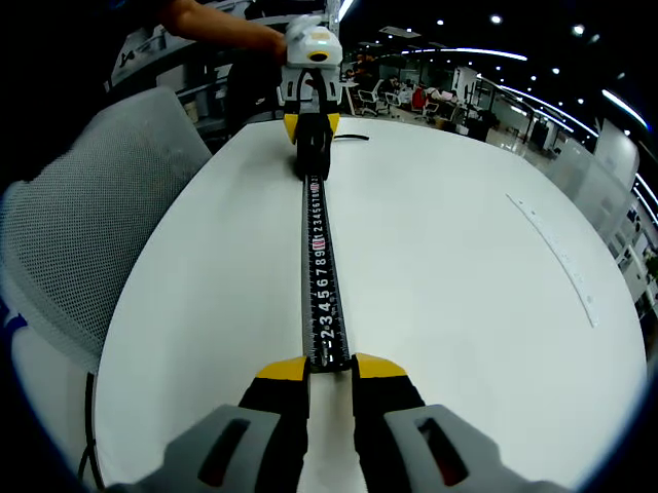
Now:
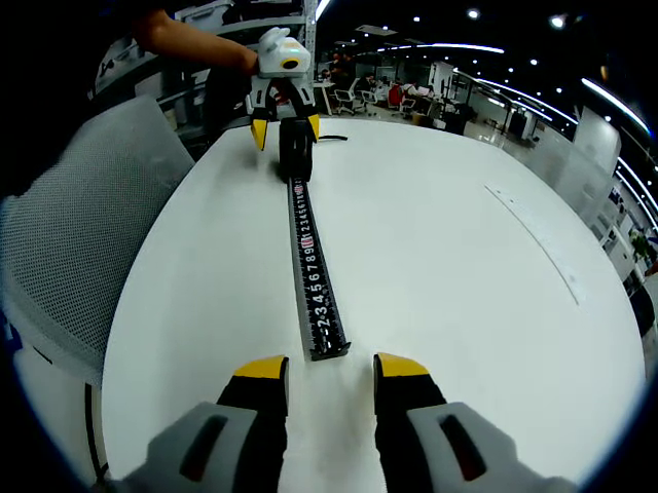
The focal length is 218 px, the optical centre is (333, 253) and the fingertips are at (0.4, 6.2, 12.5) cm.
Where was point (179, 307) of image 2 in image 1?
[185, 304]
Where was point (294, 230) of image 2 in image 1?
[306, 230]
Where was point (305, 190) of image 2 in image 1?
[321, 189]
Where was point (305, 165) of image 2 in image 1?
[323, 163]
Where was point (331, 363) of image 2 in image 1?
[332, 377]
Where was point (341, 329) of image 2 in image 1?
[345, 342]
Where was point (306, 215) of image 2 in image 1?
[320, 215]
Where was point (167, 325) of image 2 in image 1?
[172, 322]
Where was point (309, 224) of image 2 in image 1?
[323, 225]
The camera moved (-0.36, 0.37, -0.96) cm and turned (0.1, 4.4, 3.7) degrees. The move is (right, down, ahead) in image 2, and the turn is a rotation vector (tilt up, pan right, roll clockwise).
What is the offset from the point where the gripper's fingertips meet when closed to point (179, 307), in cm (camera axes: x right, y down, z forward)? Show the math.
In image 1: (185, 304)
Lens distortion: too large to triangulate
Depth by eye ~ 15.0 cm
Right of the camera ~ -13.4 cm
Down from the camera ~ 4.7 cm
Offset = (right, down, depth) - fingertips = (-13.4, 4.7, 15.0) - (0.4, 6.2, 12.5) = (-13.8, -1.5, 2.5) cm
Would closing now pinch that exact spot? no
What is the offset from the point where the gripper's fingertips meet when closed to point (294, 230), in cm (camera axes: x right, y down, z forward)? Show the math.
In image 1: (306, 230)
Lens distortion: small
Corrected for the turn = (306, 230) rotated by (-0.1, -4.4, -3.7) degrees = (287, 232)
Parallax in x = 287 - 294 = -7 px, too small to triangulate
Depth by eye ~ 20.8 cm
Right of the camera = (x - centre x) * depth / focal length = (294 - 333) * 20.8 / 218 = -3.7 cm
Down from the camera = (y - centre y) * depth / focal length = (230 - 253) * 20.8 / 218 = -2.2 cm
Offset = (right, down, depth) - fingertips = (-3.7, -2.2, 20.8) - (0.4, 6.2, 12.5) = (-4.1, -8.4, 8.3) cm
Would closing now pinch that exact spot? no
